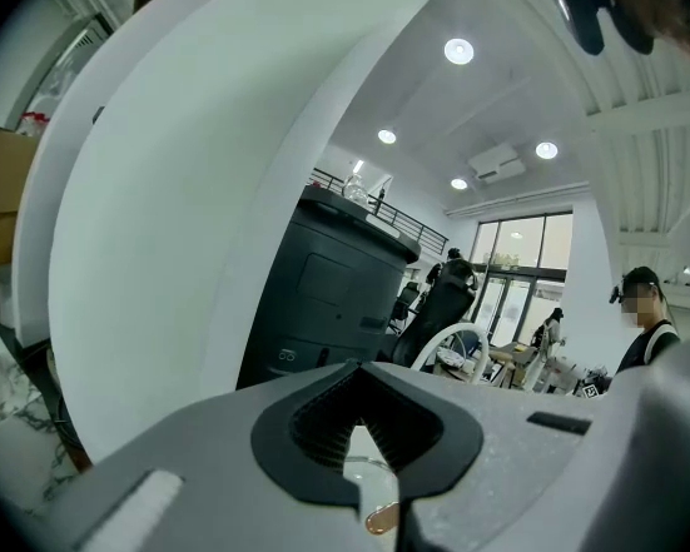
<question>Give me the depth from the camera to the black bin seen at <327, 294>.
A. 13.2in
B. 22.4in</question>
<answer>B. 22.4in</answer>
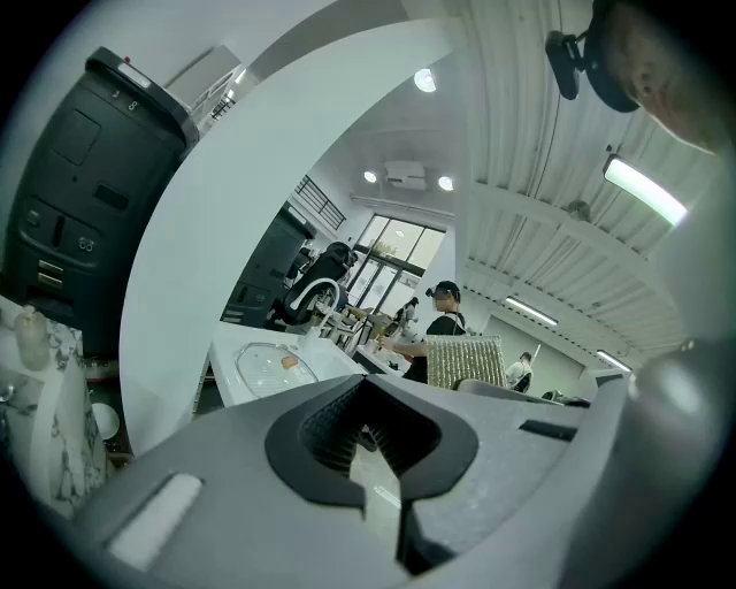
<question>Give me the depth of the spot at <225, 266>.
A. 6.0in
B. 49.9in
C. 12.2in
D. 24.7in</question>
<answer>C. 12.2in</answer>
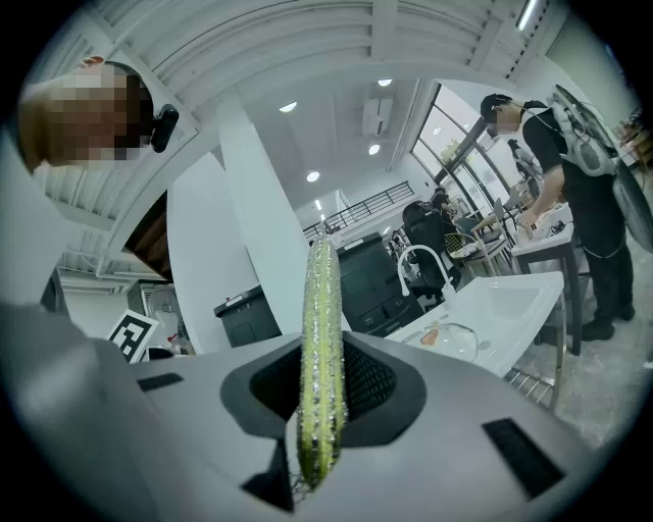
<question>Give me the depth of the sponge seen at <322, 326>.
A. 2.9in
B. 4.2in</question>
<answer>A. 2.9in</answer>
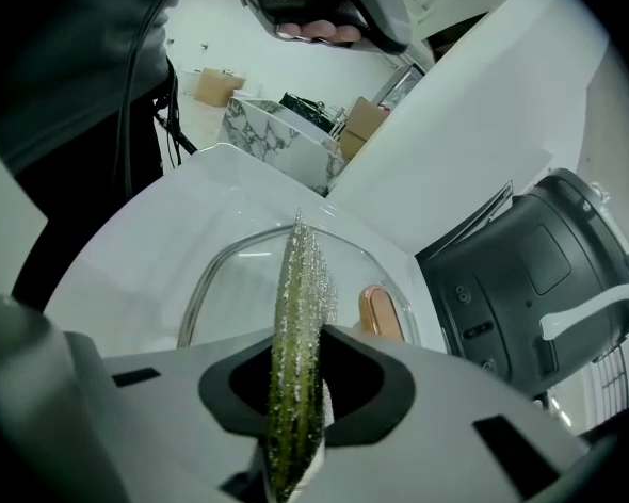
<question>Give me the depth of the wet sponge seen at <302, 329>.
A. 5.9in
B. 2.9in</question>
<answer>B. 2.9in</answer>
